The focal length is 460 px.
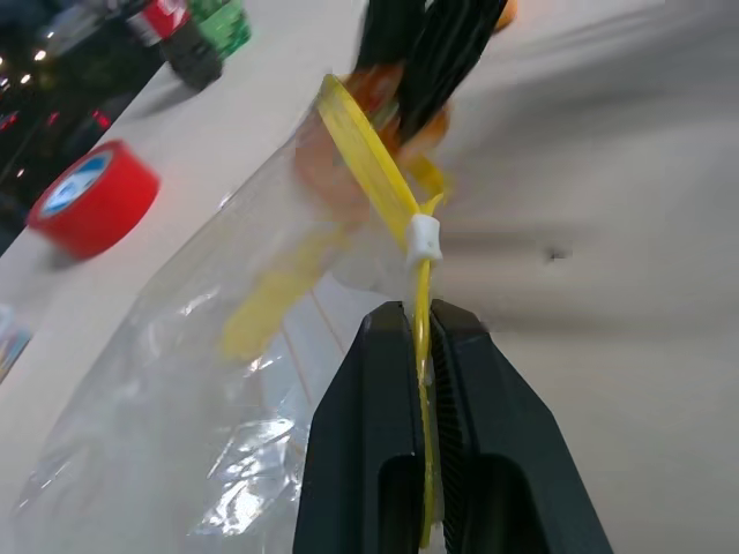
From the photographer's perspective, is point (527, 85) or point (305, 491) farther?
point (527, 85)

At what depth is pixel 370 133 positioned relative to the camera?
0.111 meters

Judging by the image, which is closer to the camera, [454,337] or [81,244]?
[454,337]

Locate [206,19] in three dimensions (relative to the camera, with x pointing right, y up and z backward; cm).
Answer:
(-18.5, 29.7, -50.8)

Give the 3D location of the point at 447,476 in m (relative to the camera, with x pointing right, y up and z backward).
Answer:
(0.011, -0.029, -0.068)

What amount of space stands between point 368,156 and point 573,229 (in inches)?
3.98

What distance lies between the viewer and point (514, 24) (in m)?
0.281

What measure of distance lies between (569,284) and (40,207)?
433mm

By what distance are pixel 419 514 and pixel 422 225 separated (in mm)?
51

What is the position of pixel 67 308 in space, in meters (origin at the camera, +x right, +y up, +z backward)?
(-0.236, -0.021, -0.352)

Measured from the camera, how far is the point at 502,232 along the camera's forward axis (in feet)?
0.615

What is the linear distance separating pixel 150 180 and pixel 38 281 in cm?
14.1

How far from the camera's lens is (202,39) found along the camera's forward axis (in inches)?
19.23

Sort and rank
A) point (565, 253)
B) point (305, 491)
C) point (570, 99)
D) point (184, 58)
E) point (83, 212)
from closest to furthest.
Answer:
1. point (305, 491)
2. point (565, 253)
3. point (570, 99)
4. point (83, 212)
5. point (184, 58)

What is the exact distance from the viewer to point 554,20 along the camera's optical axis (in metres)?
0.262

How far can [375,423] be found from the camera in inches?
2.46

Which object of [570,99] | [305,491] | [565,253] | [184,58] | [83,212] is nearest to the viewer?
[305,491]

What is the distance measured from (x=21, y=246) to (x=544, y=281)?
0.552 m

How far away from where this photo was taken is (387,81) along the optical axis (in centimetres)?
12.9

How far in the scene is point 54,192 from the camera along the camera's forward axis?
0.408 meters

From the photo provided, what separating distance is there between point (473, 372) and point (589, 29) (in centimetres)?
25.0

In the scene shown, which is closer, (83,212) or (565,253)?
(565,253)

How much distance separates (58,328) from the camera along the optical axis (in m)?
0.339
